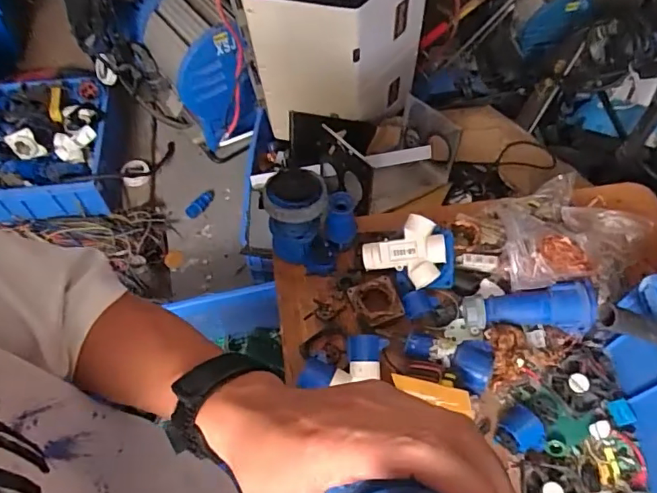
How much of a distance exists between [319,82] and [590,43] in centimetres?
93.9

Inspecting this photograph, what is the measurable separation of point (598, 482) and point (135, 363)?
748 millimetres

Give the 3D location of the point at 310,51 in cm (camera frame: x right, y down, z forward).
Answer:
(-4.3, -48.3, 126.3)

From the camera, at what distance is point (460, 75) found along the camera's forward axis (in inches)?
69.25

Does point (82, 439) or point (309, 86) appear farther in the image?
point (309, 86)

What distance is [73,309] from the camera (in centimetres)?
36.8

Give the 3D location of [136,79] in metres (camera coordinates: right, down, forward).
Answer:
(-0.679, -0.590, 1.802)

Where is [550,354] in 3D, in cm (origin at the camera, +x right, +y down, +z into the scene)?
(37.1, 18.0, 85.0)

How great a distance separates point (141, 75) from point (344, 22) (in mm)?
950

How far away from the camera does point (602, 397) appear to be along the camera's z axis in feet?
2.661

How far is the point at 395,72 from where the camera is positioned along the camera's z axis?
1.492m

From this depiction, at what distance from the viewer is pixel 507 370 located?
86.1cm

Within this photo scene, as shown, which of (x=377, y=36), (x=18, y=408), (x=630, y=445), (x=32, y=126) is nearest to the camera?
(x=18, y=408)

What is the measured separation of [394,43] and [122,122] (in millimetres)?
1195

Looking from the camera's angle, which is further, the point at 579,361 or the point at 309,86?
the point at 309,86

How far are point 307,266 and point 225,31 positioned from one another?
38.54 inches

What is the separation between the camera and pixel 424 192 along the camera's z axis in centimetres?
142.6

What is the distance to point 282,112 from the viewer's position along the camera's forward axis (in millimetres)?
1580

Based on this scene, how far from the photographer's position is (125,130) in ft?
6.663

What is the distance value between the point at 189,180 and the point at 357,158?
98.1 centimetres

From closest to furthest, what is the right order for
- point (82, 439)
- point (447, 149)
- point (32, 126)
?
point (82, 439)
point (447, 149)
point (32, 126)

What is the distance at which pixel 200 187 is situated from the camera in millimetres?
1981

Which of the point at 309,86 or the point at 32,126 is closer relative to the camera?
the point at 309,86
